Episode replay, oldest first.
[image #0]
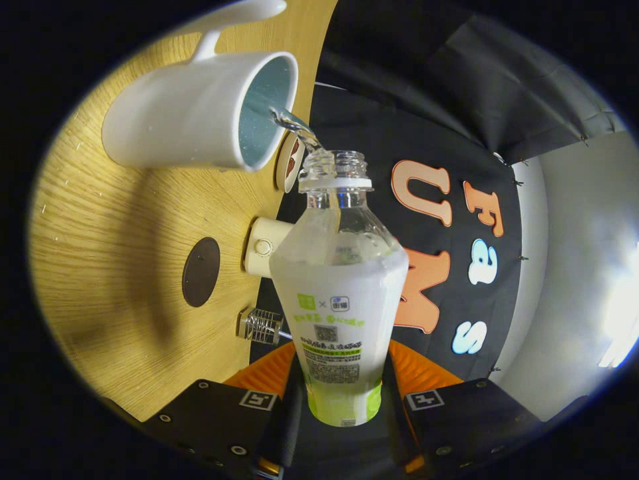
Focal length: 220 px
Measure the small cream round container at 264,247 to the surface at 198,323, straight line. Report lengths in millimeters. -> Just about 198 mm.
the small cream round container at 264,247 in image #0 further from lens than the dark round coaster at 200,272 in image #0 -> yep
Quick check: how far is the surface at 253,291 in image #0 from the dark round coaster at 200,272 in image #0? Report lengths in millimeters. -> Roughly 338 mm in a straight line.
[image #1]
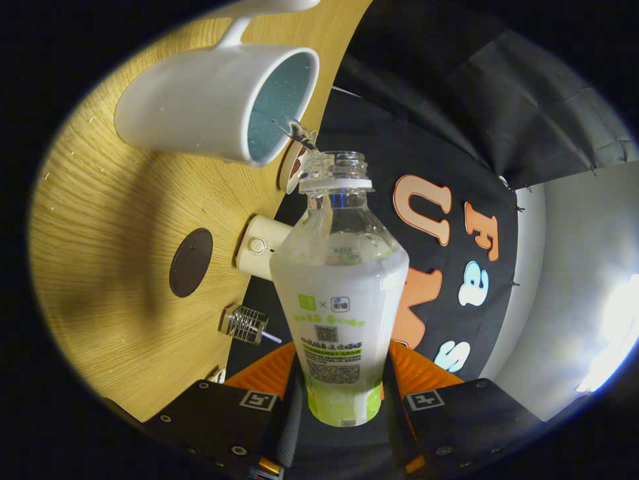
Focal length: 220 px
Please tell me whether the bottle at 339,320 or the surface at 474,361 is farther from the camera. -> Farther: the surface at 474,361
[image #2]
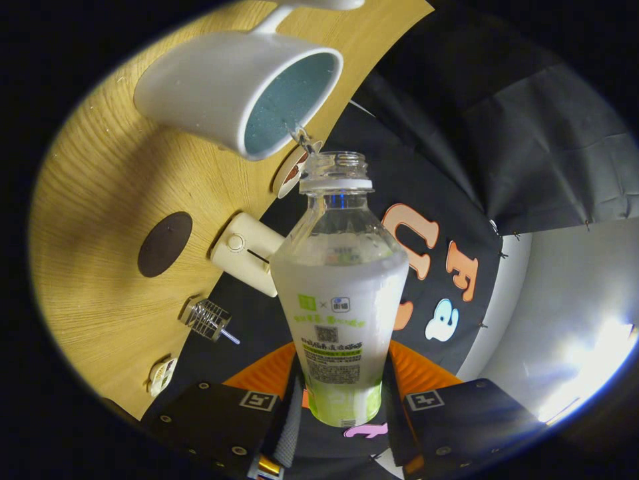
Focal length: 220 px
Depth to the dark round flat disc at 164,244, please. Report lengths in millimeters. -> Its depth is about 211 mm.
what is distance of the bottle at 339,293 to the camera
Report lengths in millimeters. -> Around 72 mm.
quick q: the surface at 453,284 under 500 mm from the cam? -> nope
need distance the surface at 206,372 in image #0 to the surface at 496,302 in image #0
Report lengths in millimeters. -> ~1244 mm
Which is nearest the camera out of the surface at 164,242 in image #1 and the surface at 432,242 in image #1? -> That would be the surface at 164,242 in image #1.
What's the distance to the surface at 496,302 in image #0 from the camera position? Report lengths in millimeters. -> Depth: 811 mm.
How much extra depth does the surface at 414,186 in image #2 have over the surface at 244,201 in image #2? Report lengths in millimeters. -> By about 502 mm.
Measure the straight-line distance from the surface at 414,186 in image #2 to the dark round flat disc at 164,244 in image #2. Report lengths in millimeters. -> The distance is about 974 mm.
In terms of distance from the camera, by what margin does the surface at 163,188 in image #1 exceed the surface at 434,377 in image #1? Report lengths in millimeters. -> About 69 mm.
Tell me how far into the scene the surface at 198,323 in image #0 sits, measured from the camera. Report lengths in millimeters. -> Depth: 244 mm.
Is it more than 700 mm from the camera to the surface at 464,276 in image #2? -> yep
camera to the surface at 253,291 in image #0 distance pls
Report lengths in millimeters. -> About 562 mm.
